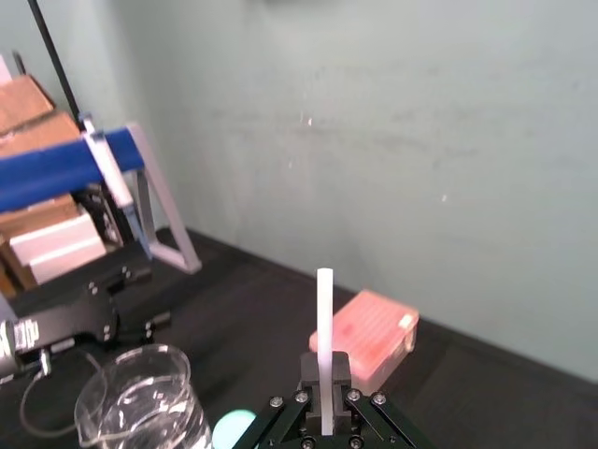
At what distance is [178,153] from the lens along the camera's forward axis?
128.0 centimetres

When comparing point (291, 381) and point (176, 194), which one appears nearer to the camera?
point (291, 381)

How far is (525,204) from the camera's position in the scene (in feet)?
2.055

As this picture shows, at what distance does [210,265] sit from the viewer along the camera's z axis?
71.4cm

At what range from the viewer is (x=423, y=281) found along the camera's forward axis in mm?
838

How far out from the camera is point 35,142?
4.786ft

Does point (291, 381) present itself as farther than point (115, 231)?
No

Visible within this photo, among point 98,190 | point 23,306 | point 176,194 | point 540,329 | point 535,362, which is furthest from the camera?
point 98,190

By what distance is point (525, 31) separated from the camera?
528 mm

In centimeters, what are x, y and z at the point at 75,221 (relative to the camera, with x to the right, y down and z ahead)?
(-98.1, -4.0, 157.5)

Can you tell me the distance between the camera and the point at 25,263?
147.9cm

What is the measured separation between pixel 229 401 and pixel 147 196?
0.451 meters

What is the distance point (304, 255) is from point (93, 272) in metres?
0.545

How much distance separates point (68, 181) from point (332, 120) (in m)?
0.520

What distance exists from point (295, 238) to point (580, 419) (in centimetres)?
77.9

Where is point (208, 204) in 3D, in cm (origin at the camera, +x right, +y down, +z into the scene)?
(-33.1, -9.2, 129.8)

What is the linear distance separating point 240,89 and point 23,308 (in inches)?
26.65

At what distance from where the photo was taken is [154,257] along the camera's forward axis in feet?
2.499

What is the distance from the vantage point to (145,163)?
0.628m

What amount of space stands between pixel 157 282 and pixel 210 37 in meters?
0.648

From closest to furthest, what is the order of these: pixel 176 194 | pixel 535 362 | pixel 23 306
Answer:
pixel 535 362, pixel 23 306, pixel 176 194

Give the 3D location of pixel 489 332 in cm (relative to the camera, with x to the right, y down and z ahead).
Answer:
(40.1, 21.9, 78.6)

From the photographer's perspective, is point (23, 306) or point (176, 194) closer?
point (23, 306)
